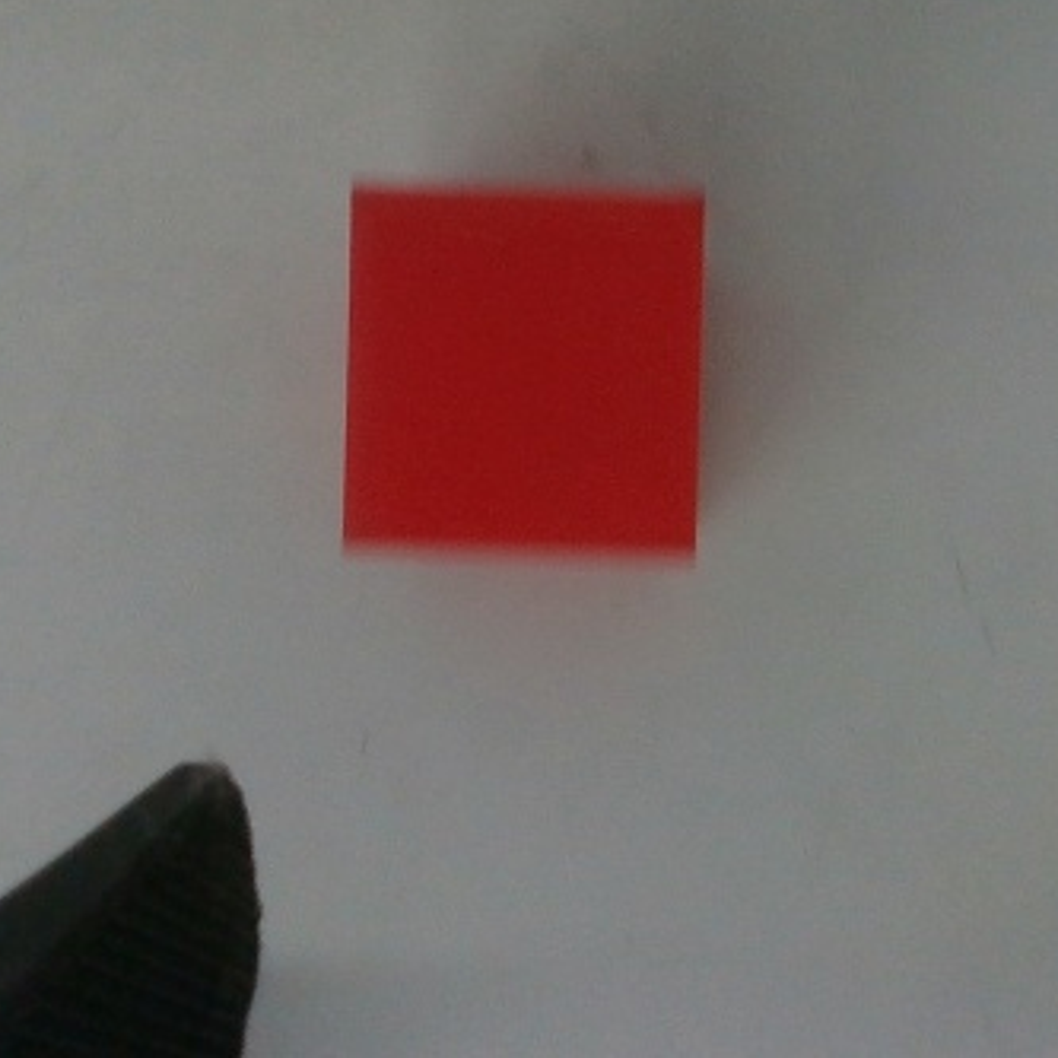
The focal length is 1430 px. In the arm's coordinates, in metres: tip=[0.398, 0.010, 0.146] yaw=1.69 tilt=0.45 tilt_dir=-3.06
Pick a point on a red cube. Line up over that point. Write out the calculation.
Red cube: pixel (522, 290)
Spot straight below the gripper: (630, 751)
Gap right in the picture ≈ -0.017 m
Gap up in the picture ≈ 0.069 m
Picture right, in the arm's axes = (cos(yaw), sin(yaw)) = (cos(1.69), sin(1.69)) = (-0.119, 0.993)
Picture up, in the arm's axes = (-sin(yaw), cos(yaw)) = (-0.993, -0.119)
Move = gap right · picture right + gap up · picture up = -0.017 · (-0.119, 0.993) + 0.069 · (-0.993, -0.119) = (-0.066, -0.025) m
New position = tip + move = (0.398, 0.010) + (-0.066, -0.025) = (0.332, -0.015) m
Length of the move = √((-0.066)² + (-0.025)²) = 0.071 m
Lined up before moving (within 0.02 m)? 0.071 ≥ 0.02, so no
